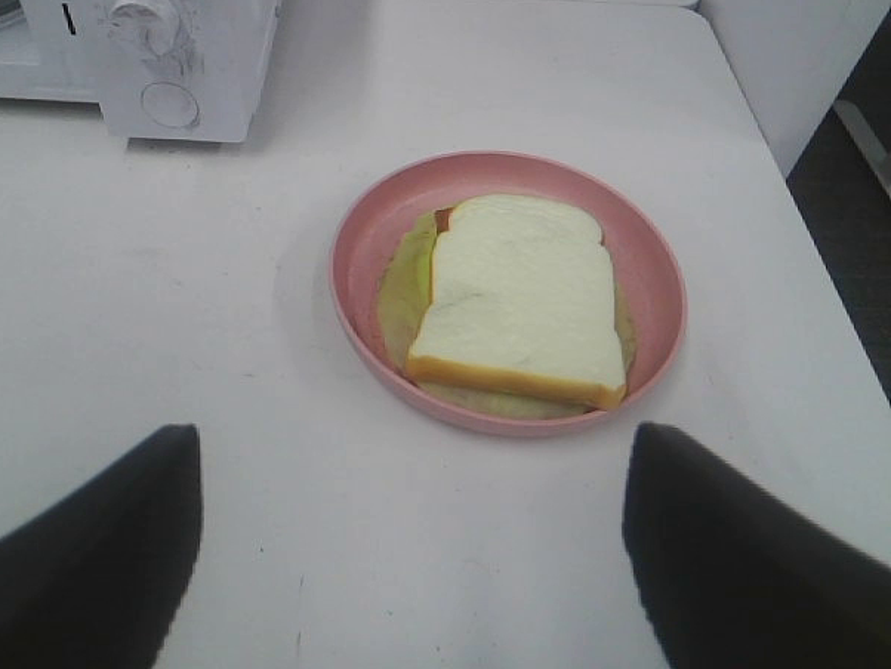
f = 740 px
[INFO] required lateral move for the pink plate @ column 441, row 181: Right
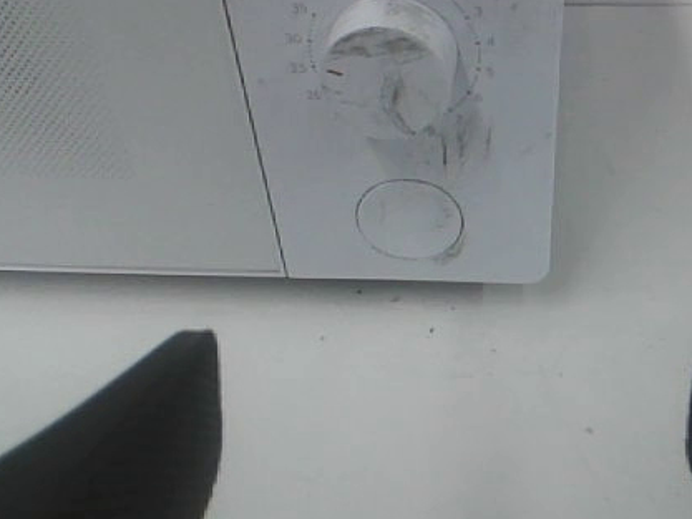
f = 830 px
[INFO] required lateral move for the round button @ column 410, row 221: Left
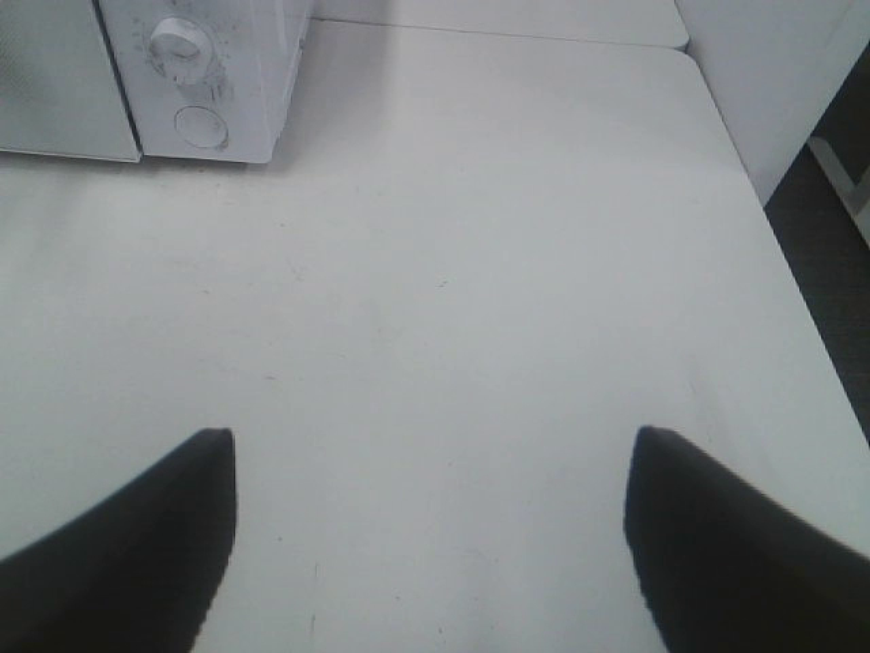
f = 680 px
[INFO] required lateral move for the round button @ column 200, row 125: Left
